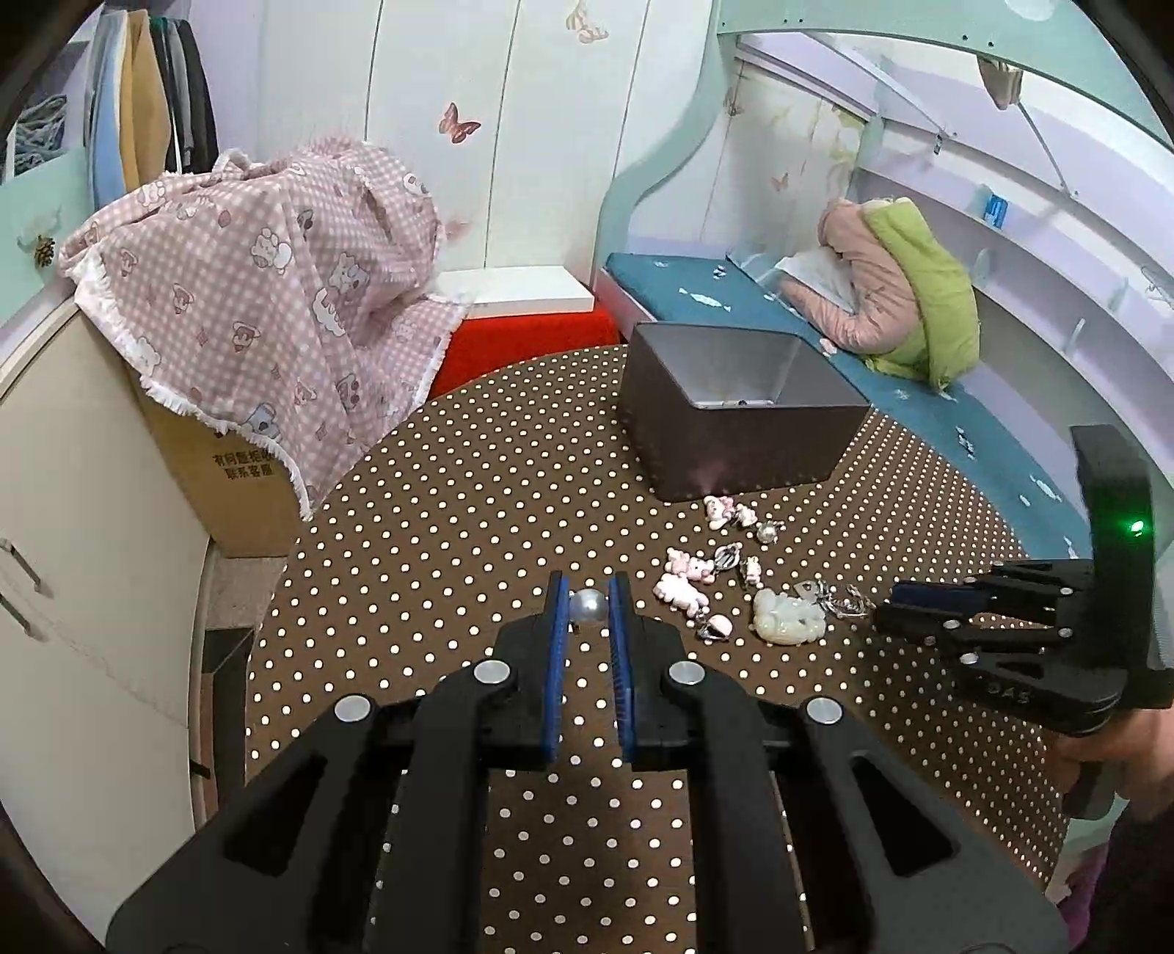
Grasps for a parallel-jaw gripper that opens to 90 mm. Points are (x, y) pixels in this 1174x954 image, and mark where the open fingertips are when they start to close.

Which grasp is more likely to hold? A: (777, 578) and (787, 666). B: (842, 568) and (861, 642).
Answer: A

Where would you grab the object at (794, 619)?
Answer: [[782, 580], [792, 664]]

